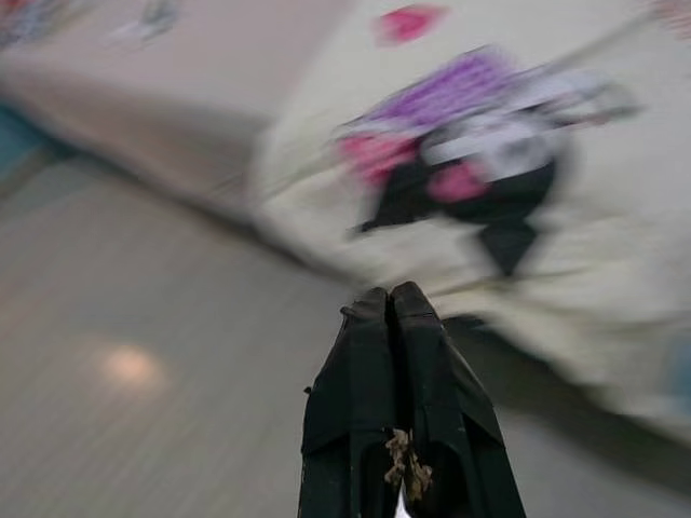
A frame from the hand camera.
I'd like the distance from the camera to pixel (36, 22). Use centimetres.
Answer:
95.6
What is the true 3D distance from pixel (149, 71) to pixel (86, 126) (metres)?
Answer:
0.268
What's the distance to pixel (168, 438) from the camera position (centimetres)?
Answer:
83.6
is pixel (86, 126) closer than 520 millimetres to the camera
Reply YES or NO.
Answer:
NO
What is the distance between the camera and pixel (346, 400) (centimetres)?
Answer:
6.7
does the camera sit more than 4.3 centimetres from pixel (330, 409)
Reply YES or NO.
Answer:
YES
